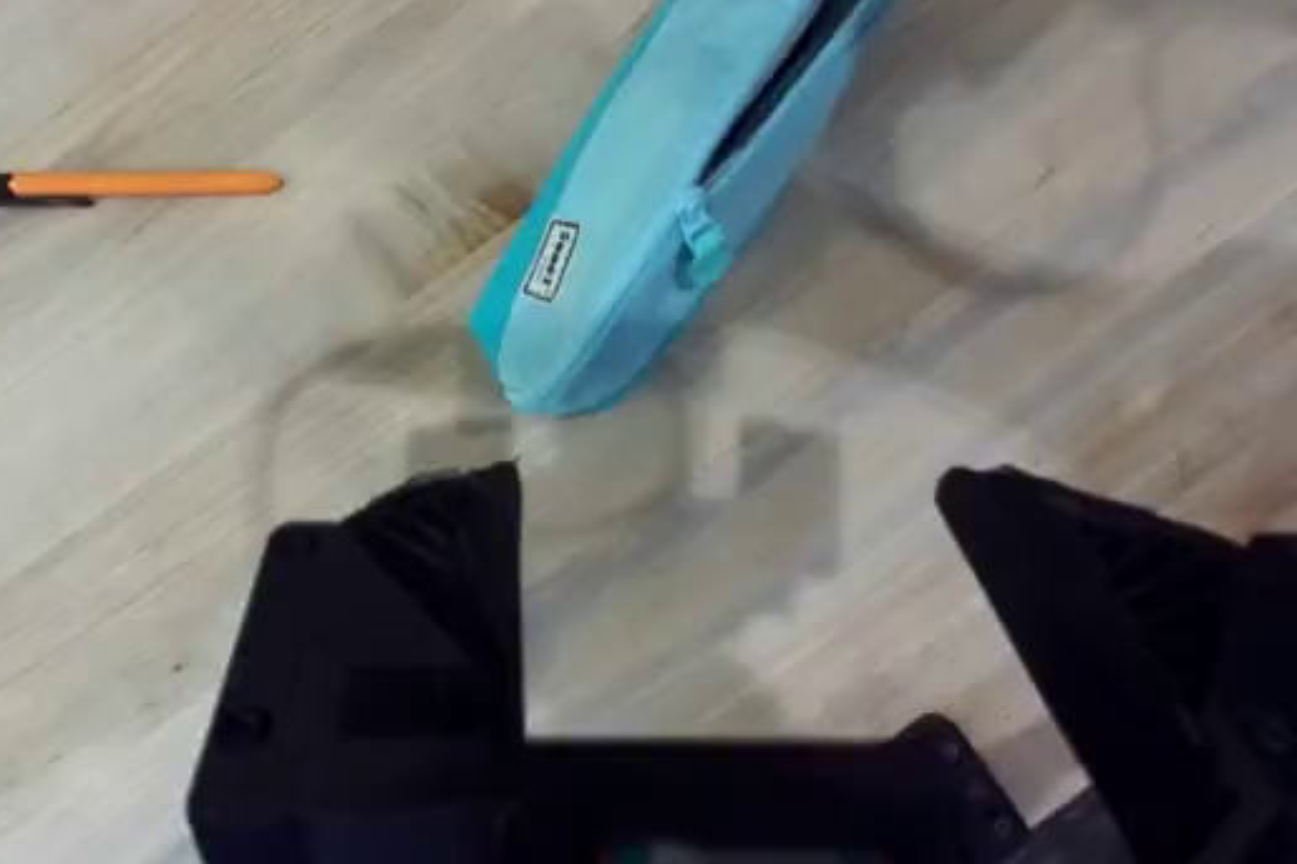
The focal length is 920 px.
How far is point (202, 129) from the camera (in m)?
0.403
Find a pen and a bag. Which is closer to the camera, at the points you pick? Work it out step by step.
Pen: pixel (13, 187), depth ~ 39.3 cm
Bag: pixel (708, 119), depth ~ 31.3 cm
Depths: 31.3 < 39.3
Closer: bag
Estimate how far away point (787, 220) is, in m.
0.411
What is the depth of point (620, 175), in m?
0.329
